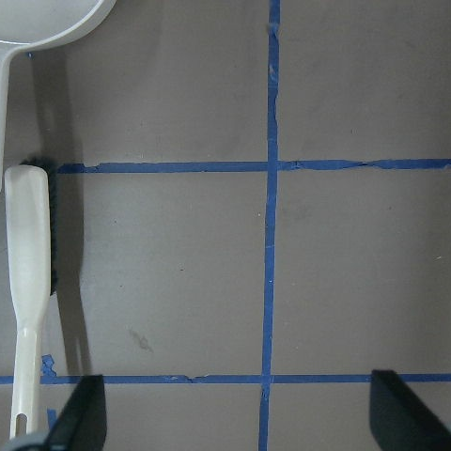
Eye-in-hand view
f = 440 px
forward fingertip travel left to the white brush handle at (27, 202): 244 mm
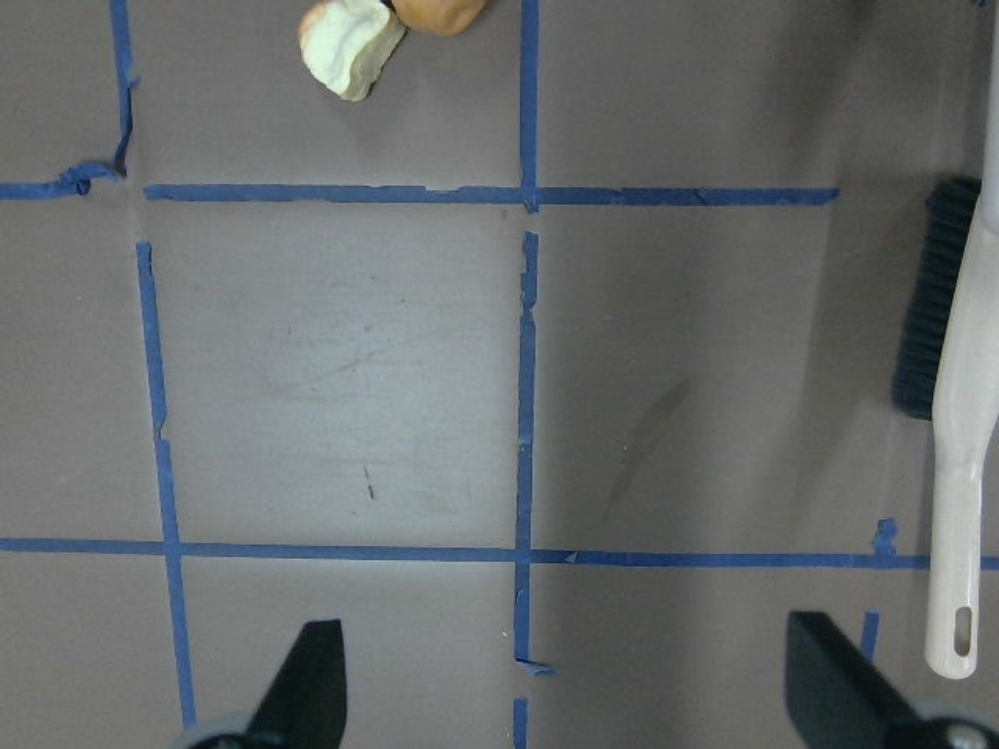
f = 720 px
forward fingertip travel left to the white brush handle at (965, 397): 244 mm
